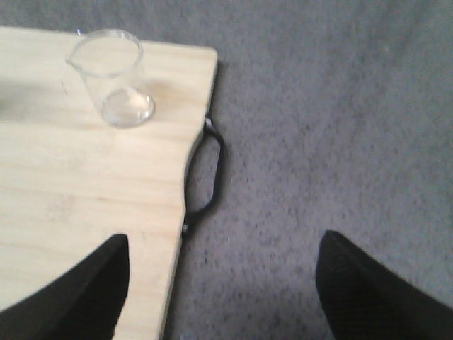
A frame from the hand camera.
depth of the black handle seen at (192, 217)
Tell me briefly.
About 9.6 inches.
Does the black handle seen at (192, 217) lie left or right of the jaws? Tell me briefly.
The black handle seen at (192, 217)? left.
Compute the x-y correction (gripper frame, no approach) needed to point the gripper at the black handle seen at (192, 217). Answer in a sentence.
Move the gripper 1.0 inches to the left and 2.0 inches down.
